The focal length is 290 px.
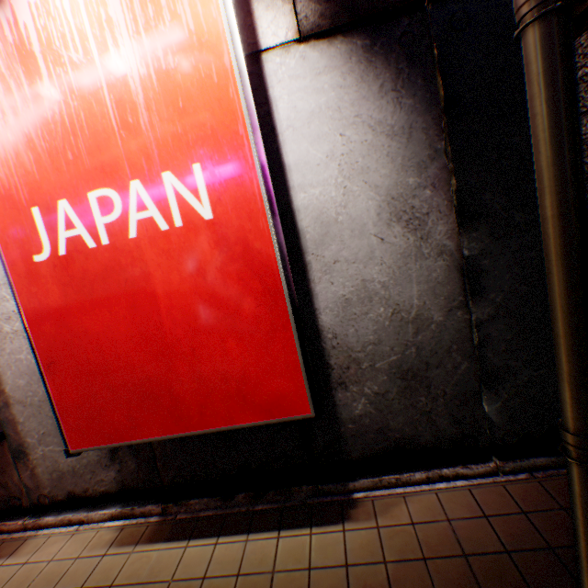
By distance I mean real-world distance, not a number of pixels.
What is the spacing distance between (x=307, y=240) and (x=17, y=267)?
2.83m

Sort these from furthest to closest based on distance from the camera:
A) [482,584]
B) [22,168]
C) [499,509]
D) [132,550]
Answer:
1. [132,550]
2. [499,509]
3. [22,168]
4. [482,584]

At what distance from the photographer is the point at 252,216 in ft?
8.30

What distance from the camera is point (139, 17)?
237 centimetres

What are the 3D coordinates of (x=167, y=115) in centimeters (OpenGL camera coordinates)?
(-106, 150, -247)

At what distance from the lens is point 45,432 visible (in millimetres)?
3863

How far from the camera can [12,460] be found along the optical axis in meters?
3.99

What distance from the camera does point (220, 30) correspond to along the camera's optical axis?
2332mm

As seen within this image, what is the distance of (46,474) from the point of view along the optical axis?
3963mm

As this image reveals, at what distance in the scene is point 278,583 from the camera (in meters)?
2.64

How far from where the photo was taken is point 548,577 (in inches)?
89.6

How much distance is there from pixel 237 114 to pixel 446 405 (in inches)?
143

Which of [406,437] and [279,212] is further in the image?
[406,437]

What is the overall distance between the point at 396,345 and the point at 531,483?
6.38 ft

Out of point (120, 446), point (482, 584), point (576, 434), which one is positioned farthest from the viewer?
point (120, 446)

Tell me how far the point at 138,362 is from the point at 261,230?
175cm

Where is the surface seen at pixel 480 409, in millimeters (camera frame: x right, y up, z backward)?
(2084, -1291, -3293)

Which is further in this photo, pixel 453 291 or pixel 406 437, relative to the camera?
pixel 406 437

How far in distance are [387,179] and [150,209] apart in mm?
2307

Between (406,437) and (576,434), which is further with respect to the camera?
(406,437)

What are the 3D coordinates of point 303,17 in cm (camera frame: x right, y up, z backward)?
(9, 266, -283)

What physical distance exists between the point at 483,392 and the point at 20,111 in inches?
208

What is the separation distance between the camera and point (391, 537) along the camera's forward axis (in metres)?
2.84
